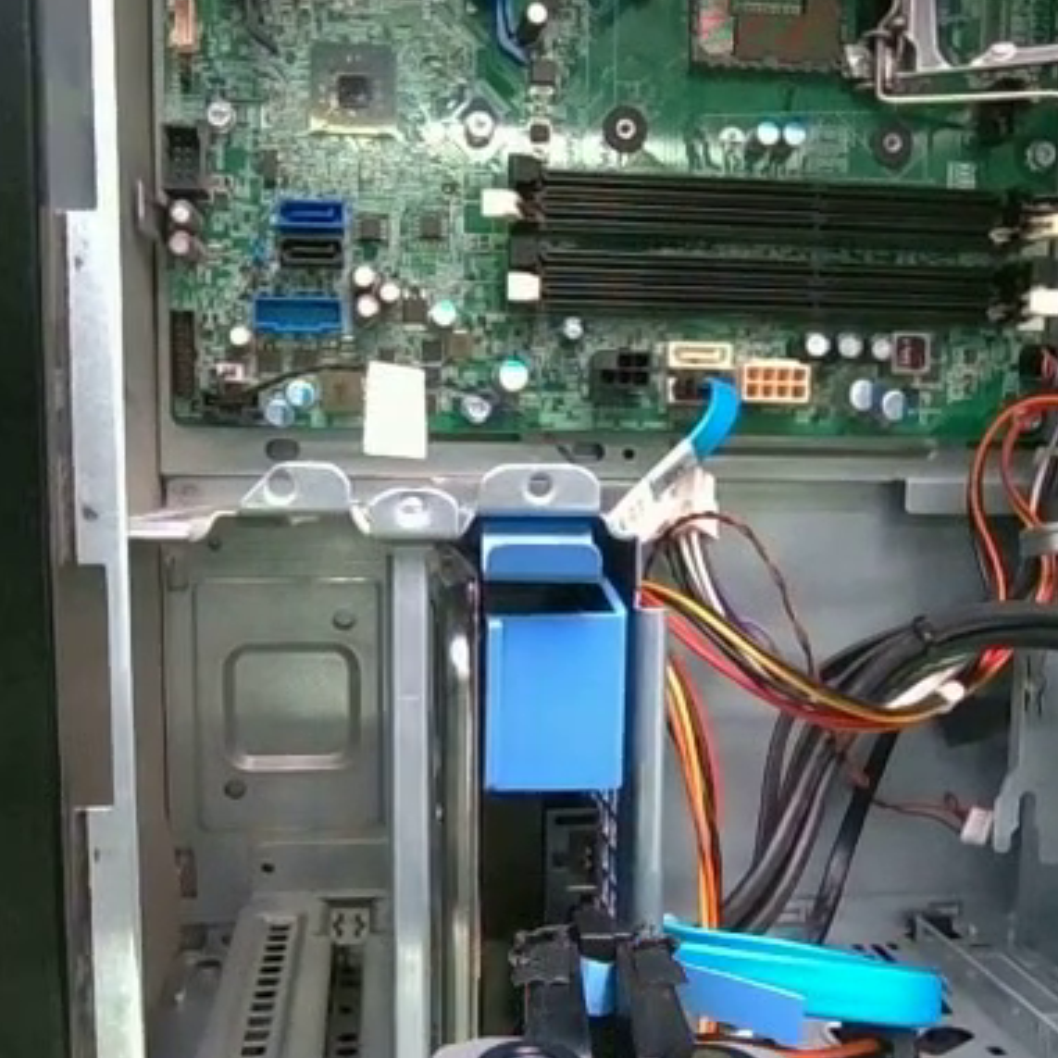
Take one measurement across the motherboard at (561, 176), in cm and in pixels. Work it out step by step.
Real size ≈ 24.7 cm
Endpoints: (159, 176), (1056, 176)
Size in the image = 1056 − 159 = 897 px
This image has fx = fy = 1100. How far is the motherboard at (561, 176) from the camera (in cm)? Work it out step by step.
Depth = focal length × real size / size in the image = 1100 × 24.7 / 897 = 30.3 cm
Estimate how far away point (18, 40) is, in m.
0.129
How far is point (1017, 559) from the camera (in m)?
0.325
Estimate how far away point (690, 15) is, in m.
0.295
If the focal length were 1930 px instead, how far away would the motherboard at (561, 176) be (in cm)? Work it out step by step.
Depth = focal length × real size / size in the image = 1930 × 24.7 / 897 = 53.1 cm
